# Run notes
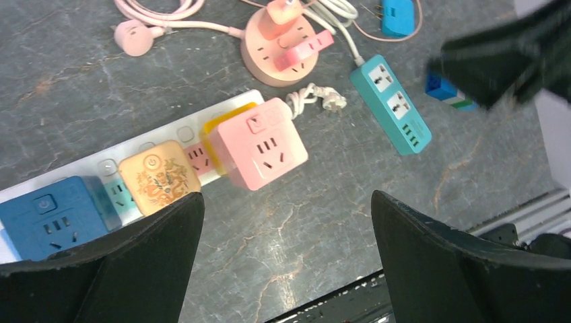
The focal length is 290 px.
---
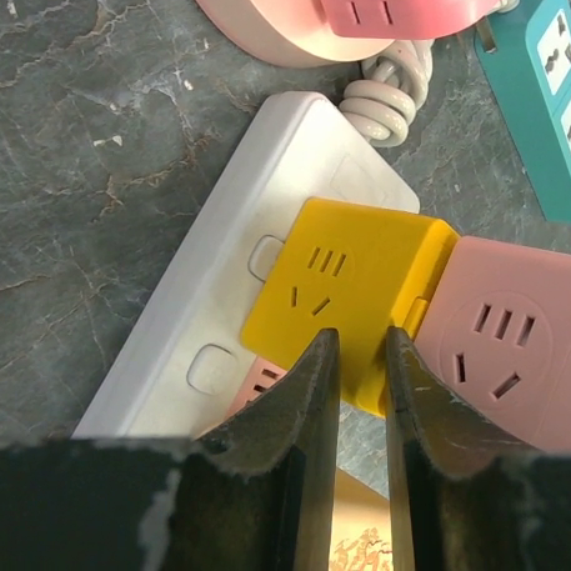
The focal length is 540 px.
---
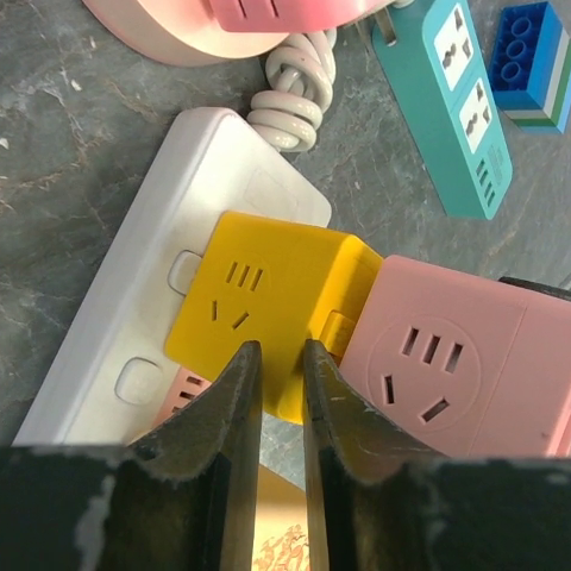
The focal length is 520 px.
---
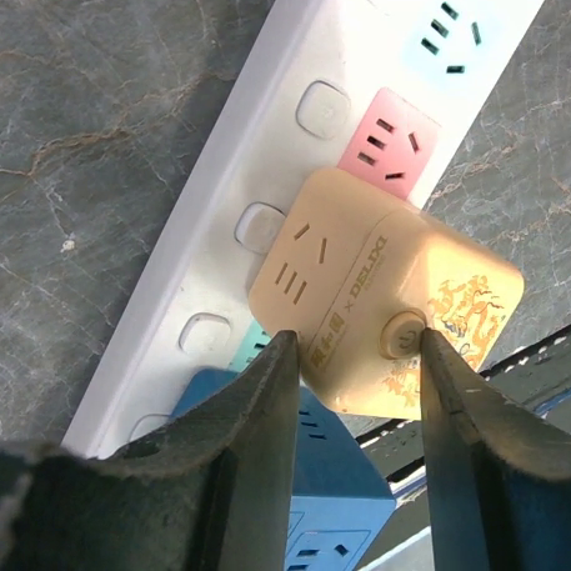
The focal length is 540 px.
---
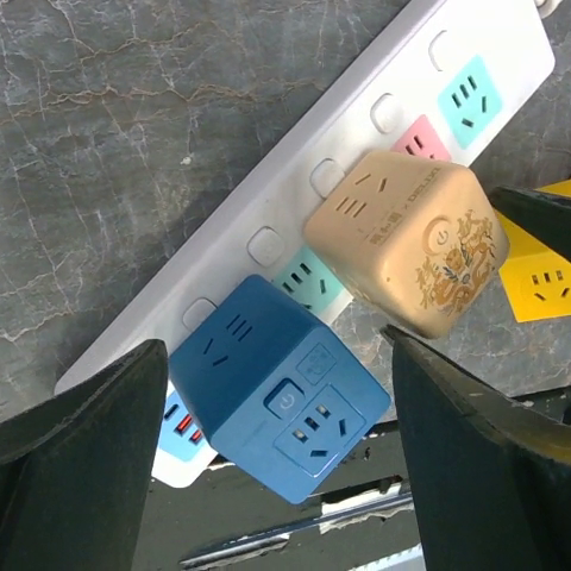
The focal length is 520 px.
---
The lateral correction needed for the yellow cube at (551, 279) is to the right.
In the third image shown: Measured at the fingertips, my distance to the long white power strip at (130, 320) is 5.7 cm.
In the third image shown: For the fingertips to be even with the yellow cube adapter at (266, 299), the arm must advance 2.1 cm.
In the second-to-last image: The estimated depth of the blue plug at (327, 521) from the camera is 16.4 cm.
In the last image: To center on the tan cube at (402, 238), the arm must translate right.
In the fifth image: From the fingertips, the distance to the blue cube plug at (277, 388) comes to 3.6 cm.
